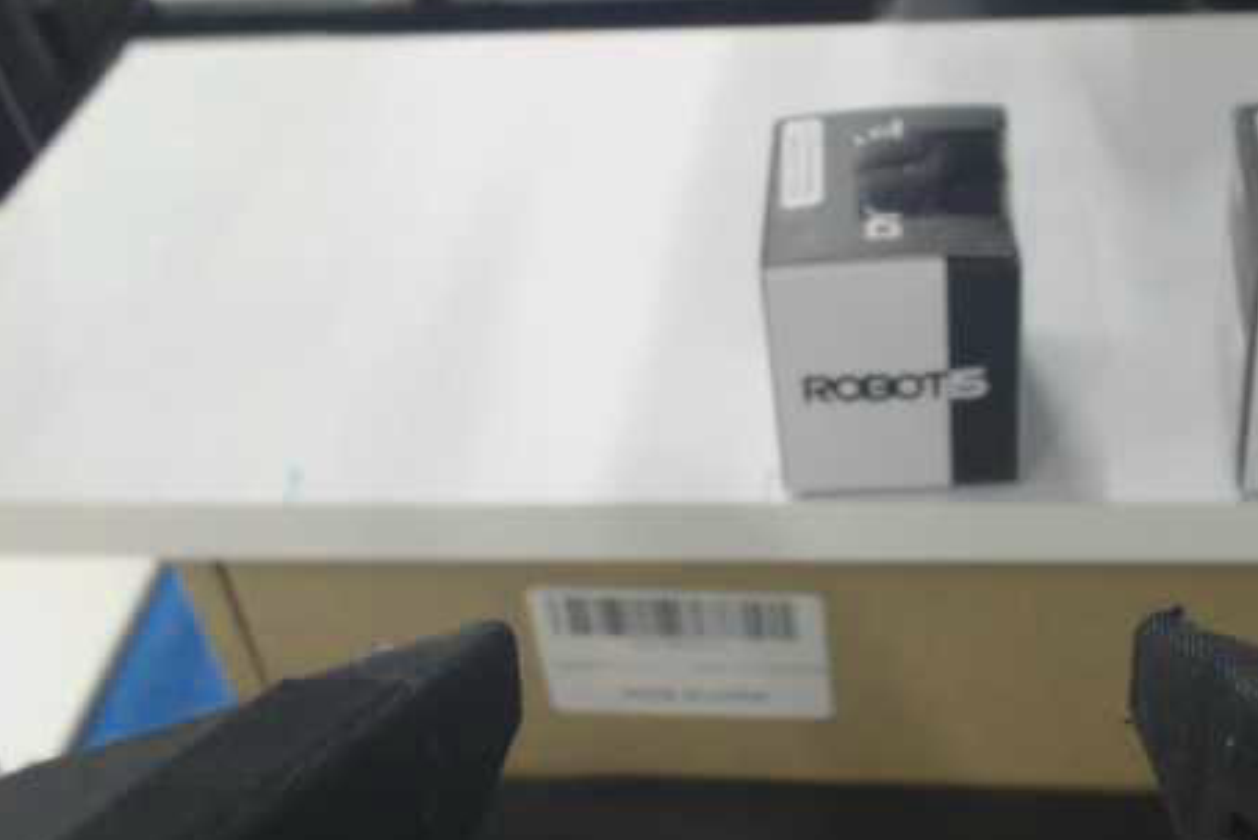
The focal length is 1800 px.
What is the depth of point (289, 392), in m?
0.407
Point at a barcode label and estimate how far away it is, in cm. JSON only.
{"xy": [680, 650], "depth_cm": 42.6}
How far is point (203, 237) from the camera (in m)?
0.460
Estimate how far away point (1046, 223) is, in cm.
43.2
